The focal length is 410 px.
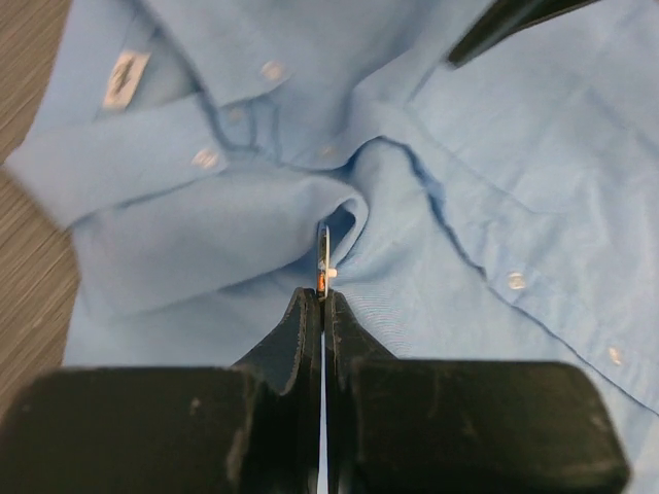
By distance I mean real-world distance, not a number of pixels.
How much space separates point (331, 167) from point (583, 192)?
17.2 cm

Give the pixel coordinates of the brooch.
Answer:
(322, 263)

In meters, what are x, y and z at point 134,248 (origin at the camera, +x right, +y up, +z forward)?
(-0.101, 0.000, 0.207)

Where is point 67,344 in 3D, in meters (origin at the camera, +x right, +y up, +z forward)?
(-0.140, -0.051, 0.214)

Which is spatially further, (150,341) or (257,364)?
(150,341)

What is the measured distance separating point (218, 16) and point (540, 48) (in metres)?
0.208

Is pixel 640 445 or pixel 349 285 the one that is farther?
pixel 640 445

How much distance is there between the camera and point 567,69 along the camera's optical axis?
0.885 ft

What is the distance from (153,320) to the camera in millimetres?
218

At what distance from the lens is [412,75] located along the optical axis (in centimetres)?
24.5

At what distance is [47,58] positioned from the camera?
0.224m

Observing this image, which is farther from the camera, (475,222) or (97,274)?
(475,222)

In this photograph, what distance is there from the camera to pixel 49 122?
0.216 metres

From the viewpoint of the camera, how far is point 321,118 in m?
0.239

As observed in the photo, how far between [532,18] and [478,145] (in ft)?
0.355

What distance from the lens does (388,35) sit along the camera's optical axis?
252 mm

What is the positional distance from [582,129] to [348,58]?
0.536 ft

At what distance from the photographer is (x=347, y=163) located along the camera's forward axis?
22.8 cm
